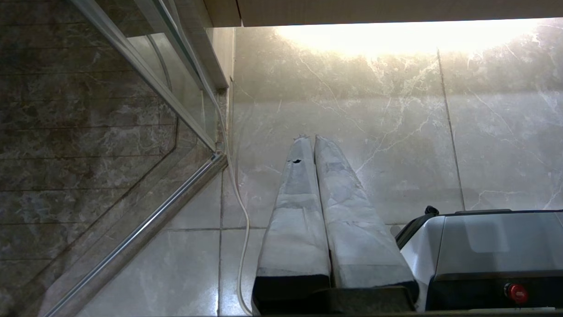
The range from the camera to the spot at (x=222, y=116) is 77 centimeters.
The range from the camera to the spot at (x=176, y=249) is 72 centimeters.
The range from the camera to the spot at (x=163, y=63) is 43 centimeters.
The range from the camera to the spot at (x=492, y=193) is 74 centimeters.
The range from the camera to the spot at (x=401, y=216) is 73 centimeters.
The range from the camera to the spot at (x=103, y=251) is 71 centimeters.
